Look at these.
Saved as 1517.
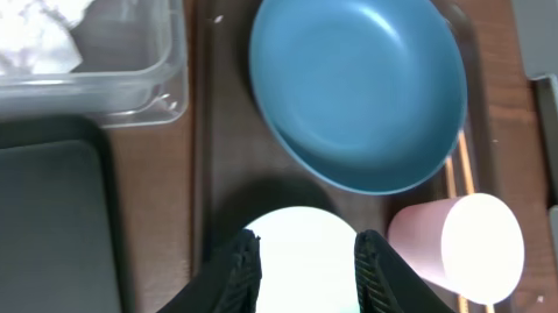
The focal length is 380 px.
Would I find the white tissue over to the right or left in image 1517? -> left
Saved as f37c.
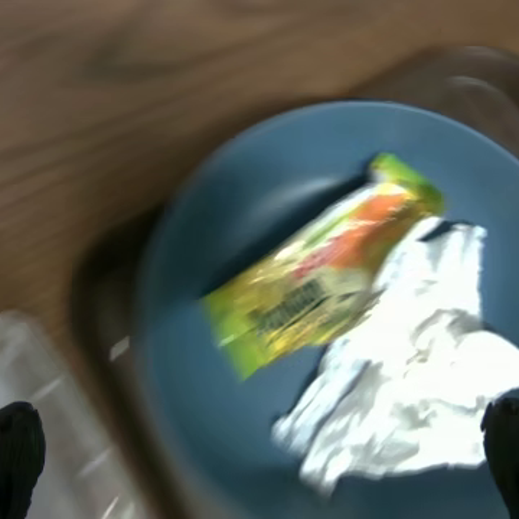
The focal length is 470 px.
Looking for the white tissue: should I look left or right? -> right
